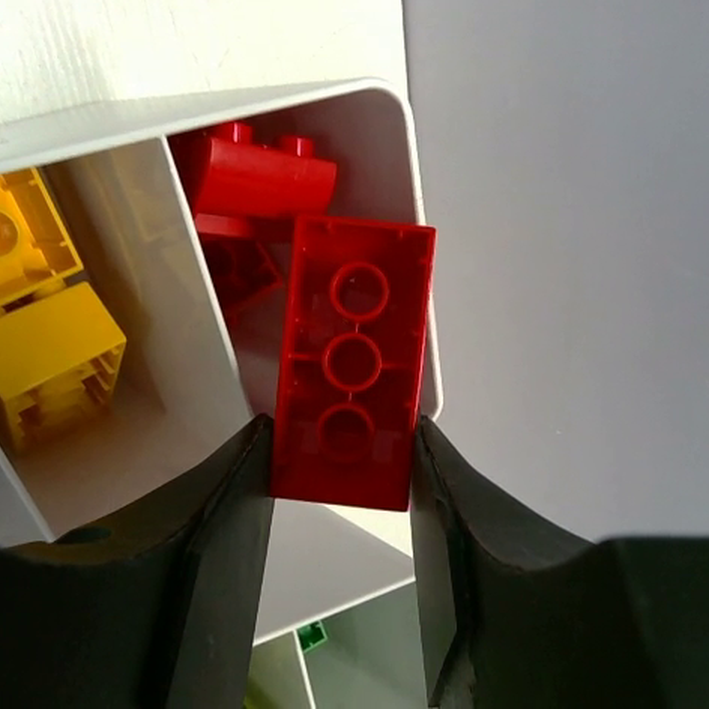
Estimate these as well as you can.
What is the real-world size of the red lego at pixel (355, 334) at its longest? [mm]
64 mm.
I'm wondering whether the red lego at pixel (355, 334) is less wide than 20 mm. Write 1 for yes and 0 for no.
0
